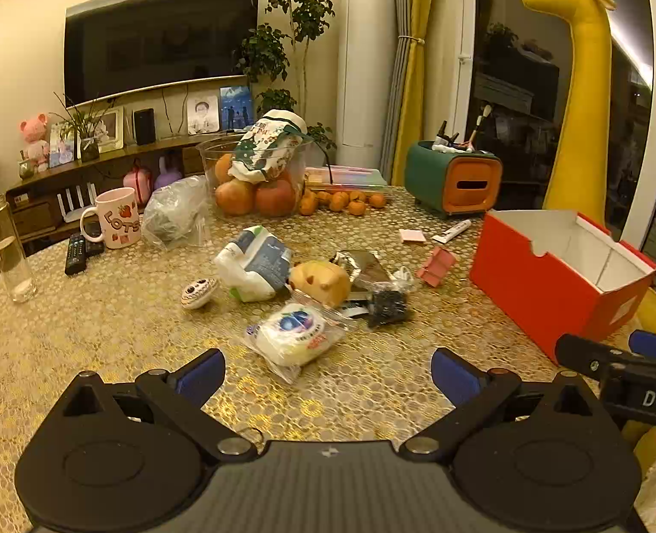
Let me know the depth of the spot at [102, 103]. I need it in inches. 54.1 in.
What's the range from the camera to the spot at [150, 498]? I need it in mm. 38 mm.
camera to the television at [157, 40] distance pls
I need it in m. 1.287 m.
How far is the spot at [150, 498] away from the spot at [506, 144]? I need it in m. 2.555 m.
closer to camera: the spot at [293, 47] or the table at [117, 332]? The table at [117, 332].
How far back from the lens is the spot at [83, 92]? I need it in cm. 124.3 cm.
